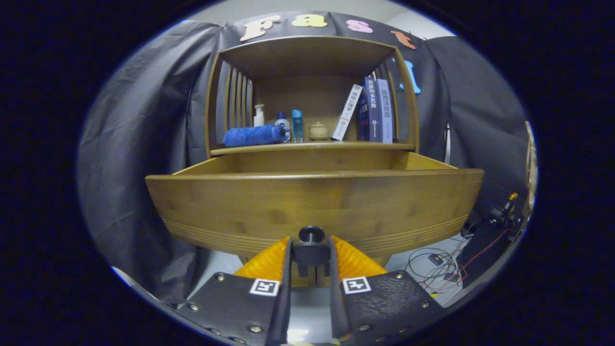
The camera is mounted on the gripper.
How far apart, point to point, are the rolled blue towel located at [253, 135] and the small tan jar located at [318, 131]? 25.9 centimetres
Give an estimate of the distance between the wooden drawer located at [315, 204] and the spot at pixel [416, 83]. 104.8 centimetres
distance from camera to the white pump bottle located at [258, 115]? 56.7 centimetres
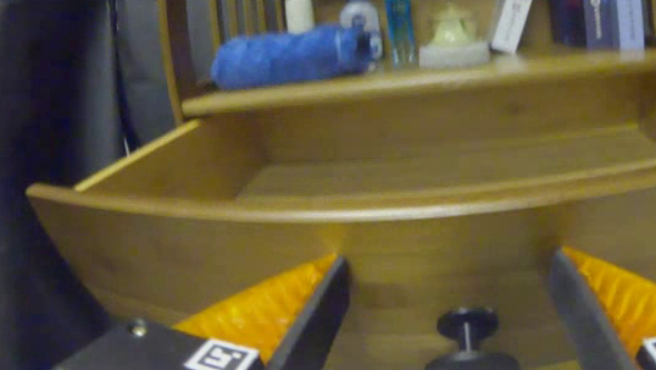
How far apart, point to point, are the blue towel roll located at [292, 56] and the countertop located at [465, 77]? 18.3 centimetres
Give an estimate of the distance between the drawer located at [452, 222] and the spot at pixel [629, 17]. 41.6 centimetres
distance from camera to the spot at pixel [222, 100]? 38.5 centimetres
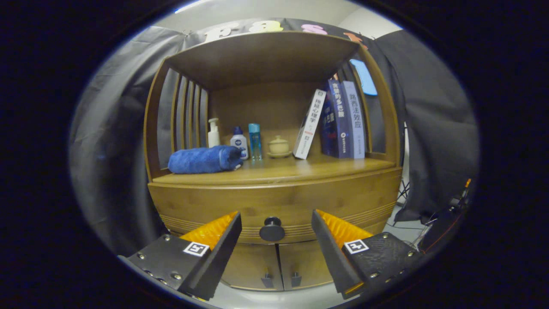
How far apart, point to point, are the knob located at [271, 230] and the spot at pixel [170, 92]? 84.3 centimetres
Give an estimate of the distance between the spot at pixel [179, 176] and the cabinet located at [274, 201]. 22.3 centimetres
distance from camera to the spot at pixel [333, 204]? 20.7 centimetres
